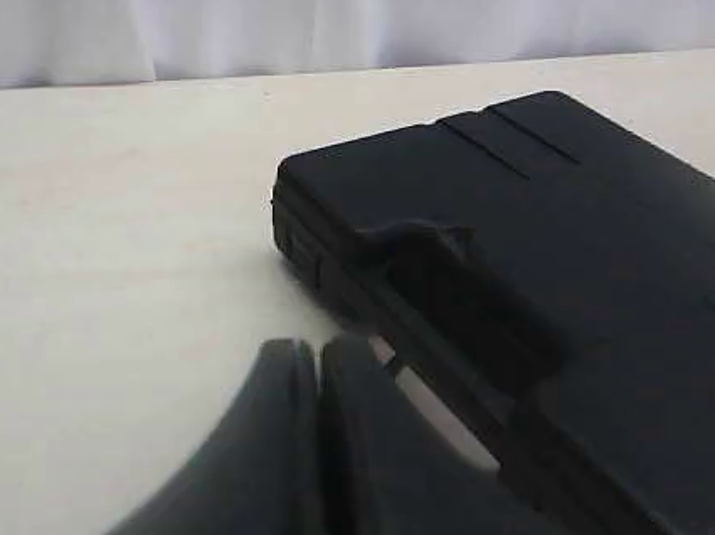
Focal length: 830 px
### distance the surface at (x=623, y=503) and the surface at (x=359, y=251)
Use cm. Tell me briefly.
Straight-line distance, the surface at (x=623, y=503) to the surface at (x=359, y=251): 15.9 centimeters.

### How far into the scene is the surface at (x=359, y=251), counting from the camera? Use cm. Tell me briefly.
The camera is separated from the surface at (x=359, y=251) by 38.6 centimeters.

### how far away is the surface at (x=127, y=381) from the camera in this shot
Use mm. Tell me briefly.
Looking through the camera, the surface at (x=127, y=381) is about 384 millimeters away.

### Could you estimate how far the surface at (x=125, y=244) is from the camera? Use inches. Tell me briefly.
The range from the camera to the surface at (x=125, y=244) is 18.6 inches.

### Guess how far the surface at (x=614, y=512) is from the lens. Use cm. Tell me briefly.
The surface at (x=614, y=512) sits 28.3 centimeters from the camera.

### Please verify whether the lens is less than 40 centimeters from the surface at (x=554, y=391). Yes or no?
Yes

